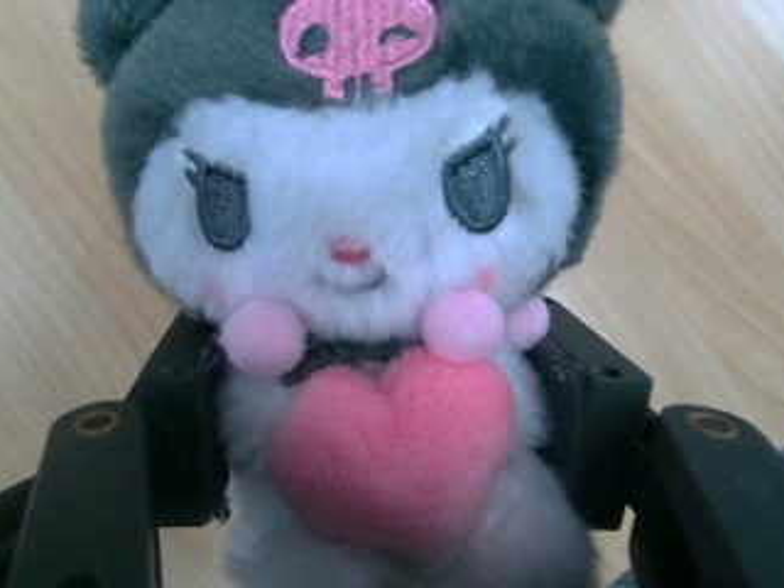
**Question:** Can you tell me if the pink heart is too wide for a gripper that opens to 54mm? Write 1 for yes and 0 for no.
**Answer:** 0

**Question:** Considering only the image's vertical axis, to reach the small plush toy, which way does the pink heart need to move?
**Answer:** up

